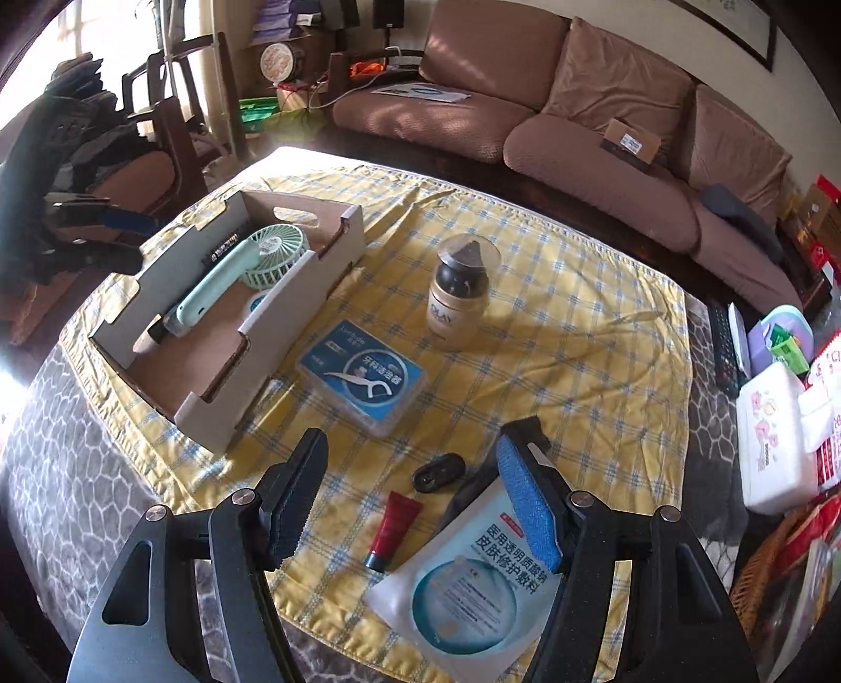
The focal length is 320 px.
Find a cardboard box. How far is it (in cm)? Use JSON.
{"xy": [221, 421], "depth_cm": 19.8}
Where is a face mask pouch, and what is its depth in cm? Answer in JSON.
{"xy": [473, 583], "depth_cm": 17.0}
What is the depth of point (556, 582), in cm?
17.1
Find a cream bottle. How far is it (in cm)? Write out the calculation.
Position in the image: (460, 300)
Edges: (430, 281), (487, 298)
Size in pixels = sqrt((487 - 430)**2 + (298 - 281)**2) = 59 px
True size ~ 4.5 cm
Distance = focal length * true size / size in pixels = 320 * 4.5 / 59 = 24.4 cm
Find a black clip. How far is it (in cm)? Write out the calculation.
Position in the image: (439, 472)
Edges: (412, 485), (464, 461)
Size in pixels = sqrt((464 - 412)**2 + (485 - 461)**2) = 57 px
True size ~ 4.0 cm
Distance = focal length * true size / size in pixels = 320 * 4.0 / 57 = 22.5 cm
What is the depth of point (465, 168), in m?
0.874
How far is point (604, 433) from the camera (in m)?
0.244
